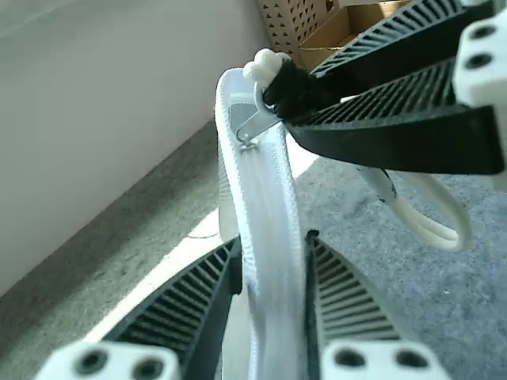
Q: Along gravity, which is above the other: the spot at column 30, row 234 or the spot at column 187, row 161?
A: the spot at column 30, row 234
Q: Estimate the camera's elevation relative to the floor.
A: 0.266 m
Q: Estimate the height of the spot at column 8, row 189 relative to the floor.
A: 0.101 m
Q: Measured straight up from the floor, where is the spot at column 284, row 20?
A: 0.081 m
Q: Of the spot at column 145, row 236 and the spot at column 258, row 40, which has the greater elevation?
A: the spot at column 258, row 40
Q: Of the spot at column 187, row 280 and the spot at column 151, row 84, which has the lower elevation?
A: the spot at column 151, row 84
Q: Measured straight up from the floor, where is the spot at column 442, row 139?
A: 0.207 m
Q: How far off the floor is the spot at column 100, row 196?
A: 0.019 m
